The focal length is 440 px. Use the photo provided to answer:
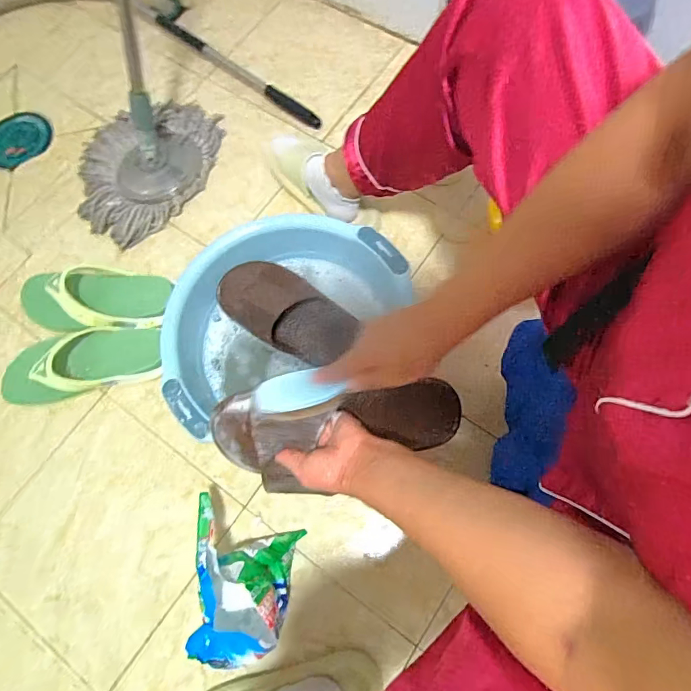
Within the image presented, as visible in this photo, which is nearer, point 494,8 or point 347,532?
point 494,8

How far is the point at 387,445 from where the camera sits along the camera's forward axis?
1.366 feet

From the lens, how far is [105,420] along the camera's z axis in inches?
28.78

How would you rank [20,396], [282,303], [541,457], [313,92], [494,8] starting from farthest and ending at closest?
1. [313,92]
2. [20,396]
3. [282,303]
4. [541,457]
5. [494,8]

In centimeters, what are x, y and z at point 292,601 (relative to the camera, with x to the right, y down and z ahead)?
(-7.7, 36.9, 63.8)

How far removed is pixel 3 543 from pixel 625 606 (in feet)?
2.67

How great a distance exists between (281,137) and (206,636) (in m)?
0.82

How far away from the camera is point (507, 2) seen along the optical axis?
1.255 feet

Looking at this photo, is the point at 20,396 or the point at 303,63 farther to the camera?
the point at 303,63

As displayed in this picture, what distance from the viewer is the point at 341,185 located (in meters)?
0.73

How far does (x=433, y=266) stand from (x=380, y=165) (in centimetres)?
22.8

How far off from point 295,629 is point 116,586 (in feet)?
0.88

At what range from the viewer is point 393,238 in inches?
32.59

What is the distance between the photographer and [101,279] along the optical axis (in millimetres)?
739

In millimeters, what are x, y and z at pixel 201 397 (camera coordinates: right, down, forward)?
(-222, 80, 681)

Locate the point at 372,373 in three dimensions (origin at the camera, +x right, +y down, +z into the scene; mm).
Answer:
(27, 27, 432)

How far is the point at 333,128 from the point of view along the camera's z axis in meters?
0.92

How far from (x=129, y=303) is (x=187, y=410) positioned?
27.3 cm

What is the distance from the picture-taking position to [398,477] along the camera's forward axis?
1.230ft

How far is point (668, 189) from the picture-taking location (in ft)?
0.92

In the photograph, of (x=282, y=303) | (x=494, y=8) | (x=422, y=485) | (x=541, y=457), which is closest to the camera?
(x=422, y=485)

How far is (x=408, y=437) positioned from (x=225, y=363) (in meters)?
0.33

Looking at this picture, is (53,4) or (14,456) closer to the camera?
(14,456)
